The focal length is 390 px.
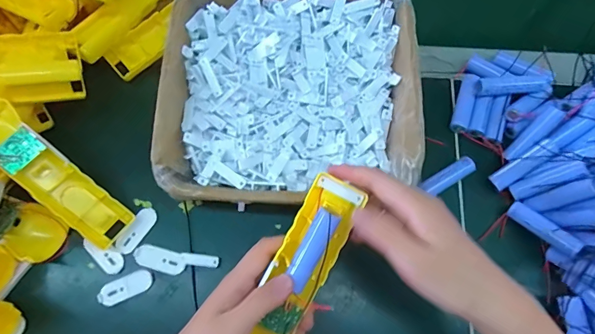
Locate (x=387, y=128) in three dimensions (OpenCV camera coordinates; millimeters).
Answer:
(86, -37, 368)

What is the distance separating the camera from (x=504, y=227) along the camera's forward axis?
0.382m

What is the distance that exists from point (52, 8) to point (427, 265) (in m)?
0.425

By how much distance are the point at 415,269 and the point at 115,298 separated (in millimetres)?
276

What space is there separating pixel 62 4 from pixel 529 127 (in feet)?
1.597

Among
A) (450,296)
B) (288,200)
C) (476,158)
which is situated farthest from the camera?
(476,158)

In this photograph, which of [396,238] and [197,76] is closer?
[396,238]

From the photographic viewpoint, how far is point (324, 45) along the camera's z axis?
37.6cm

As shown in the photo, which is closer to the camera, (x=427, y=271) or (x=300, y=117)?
(x=427, y=271)

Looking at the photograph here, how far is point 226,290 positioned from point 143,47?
0.957ft

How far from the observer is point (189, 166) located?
0.356m

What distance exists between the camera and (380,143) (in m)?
0.361

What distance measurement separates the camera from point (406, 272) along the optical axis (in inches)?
9.96

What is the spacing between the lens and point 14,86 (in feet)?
1.135

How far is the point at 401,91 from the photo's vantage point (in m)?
0.358

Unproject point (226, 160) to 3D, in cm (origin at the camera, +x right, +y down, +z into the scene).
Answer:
(-6.3, -0.6, 34.7)

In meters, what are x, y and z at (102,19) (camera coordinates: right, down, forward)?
(-0.210, -0.160, 0.416)

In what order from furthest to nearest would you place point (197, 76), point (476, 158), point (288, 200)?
point (476, 158)
point (197, 76)
point (288, 200)

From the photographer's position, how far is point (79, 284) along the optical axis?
0.368m

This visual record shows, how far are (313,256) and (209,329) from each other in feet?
0.293

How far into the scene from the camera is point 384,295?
0.379m

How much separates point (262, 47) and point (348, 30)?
0.085 meters

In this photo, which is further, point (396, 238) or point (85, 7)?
point (85, 7)
